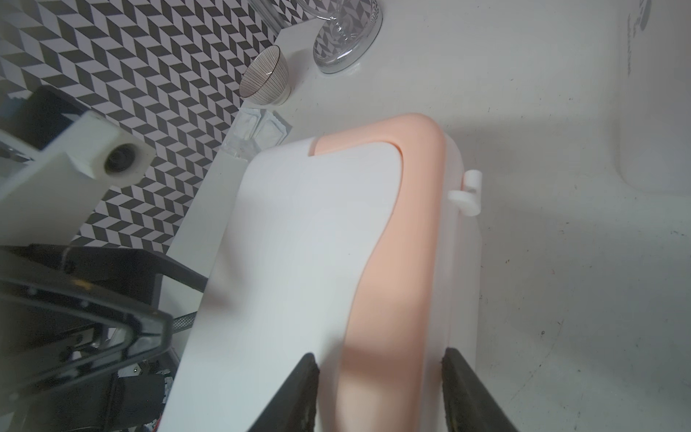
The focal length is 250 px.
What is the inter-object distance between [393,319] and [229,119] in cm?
71.8

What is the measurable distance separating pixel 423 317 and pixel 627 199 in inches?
8.77

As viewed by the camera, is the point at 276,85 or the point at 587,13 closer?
the point at 587,13

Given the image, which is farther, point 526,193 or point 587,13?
point 587,13

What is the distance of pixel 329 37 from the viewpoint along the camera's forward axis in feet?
1.606

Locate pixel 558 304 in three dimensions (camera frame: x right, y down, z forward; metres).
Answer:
(0.166, 0.064, 0.175)

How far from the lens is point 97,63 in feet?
1.608

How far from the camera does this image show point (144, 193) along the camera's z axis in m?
0.574

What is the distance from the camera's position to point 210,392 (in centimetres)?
11.8

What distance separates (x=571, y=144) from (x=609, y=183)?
0.149ft

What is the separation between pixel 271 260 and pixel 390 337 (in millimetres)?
74

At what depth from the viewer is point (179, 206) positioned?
0.624 meters

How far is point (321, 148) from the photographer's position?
0.138 m

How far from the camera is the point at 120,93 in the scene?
51.8 cm

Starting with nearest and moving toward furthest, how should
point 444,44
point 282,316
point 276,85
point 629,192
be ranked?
point 282,316, point 629,192, point 444,44, point 276,85

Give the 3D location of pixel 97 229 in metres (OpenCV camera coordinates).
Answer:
(-0.495, 0.027, 0.530)

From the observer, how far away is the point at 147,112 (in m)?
0.551

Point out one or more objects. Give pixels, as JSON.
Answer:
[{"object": "peach band", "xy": [398, 263]}]
